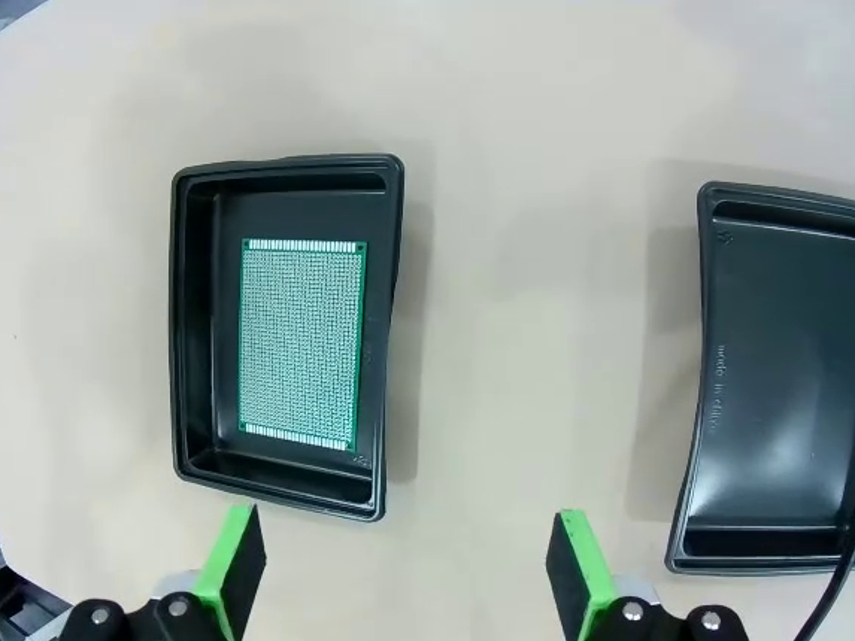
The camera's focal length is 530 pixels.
Longest side of the green board at (302, 343) — how long? Round it. Spell it out.
Five inches
How far into the scene is the green board at (302, 343), counting from the camera? Round it. Spell it out.
Twelve inches
